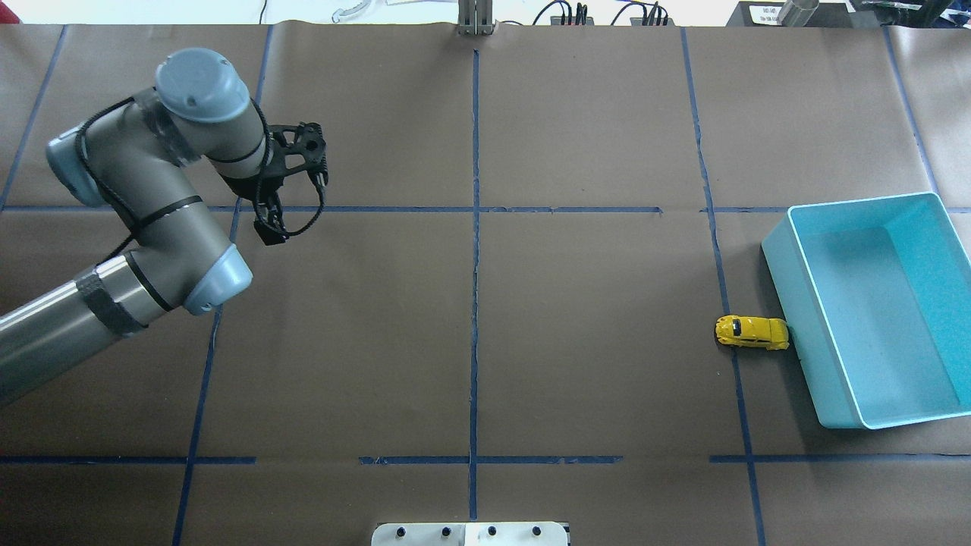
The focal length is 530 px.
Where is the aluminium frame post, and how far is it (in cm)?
(474, 17), 99.0 cm
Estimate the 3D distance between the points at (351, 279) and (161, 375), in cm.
31.0
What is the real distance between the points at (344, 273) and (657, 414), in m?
0.53
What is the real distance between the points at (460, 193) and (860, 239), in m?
0.67
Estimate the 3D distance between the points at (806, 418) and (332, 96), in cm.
95.1
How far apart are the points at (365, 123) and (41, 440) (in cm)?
68.6
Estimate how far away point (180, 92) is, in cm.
50.7
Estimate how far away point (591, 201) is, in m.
0.90
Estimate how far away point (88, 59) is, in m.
1.00
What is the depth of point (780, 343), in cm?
80.0
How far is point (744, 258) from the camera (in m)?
0.86
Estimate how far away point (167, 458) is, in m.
0.75
